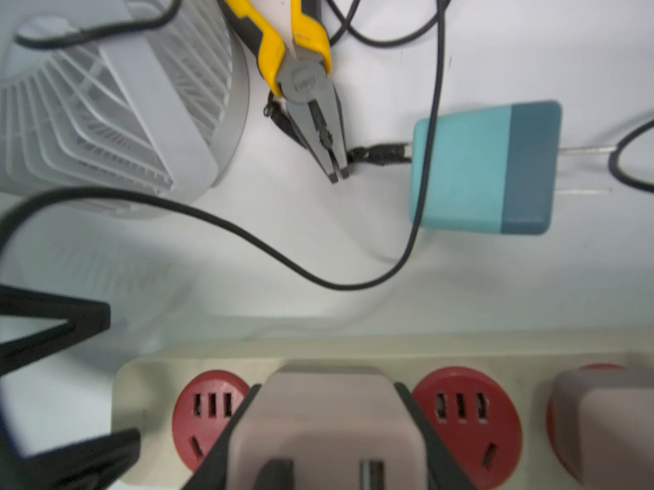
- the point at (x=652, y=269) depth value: 4 in
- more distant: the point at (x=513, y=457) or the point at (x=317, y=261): the point at (x=317, y=261)
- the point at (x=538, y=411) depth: 4 in
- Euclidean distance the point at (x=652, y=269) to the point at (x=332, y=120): 6 in
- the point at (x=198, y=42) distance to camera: 4 in
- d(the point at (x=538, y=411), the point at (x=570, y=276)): 2 in
